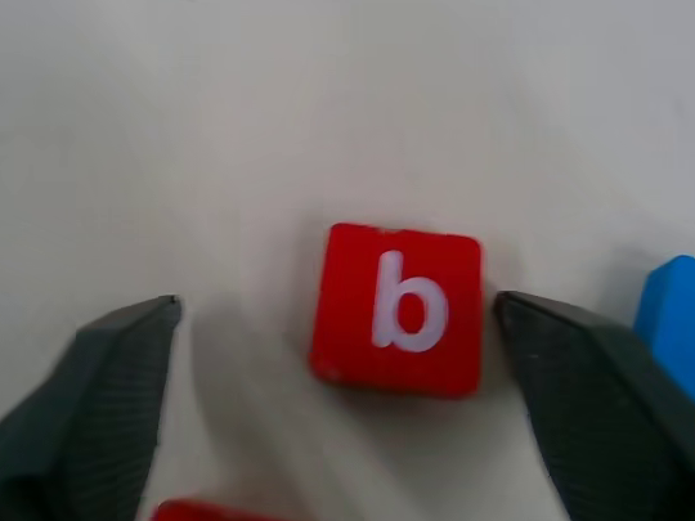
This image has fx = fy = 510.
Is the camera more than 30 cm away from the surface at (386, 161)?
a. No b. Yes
a

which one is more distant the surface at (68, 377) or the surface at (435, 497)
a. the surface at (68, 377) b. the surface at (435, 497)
b

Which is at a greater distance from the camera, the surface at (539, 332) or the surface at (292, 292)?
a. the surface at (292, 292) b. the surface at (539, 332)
a

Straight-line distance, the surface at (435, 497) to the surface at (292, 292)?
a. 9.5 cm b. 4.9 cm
b

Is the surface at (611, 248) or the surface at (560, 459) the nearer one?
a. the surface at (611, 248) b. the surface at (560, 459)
b

